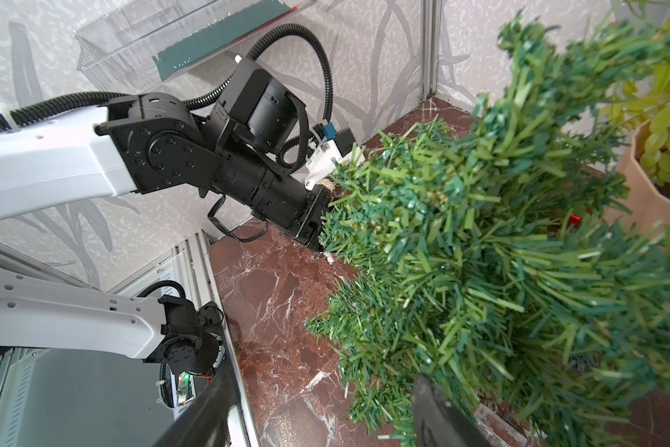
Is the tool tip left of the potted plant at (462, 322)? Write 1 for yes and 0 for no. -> 1
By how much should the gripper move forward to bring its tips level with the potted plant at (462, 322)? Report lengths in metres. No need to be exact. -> About 0.03 m.
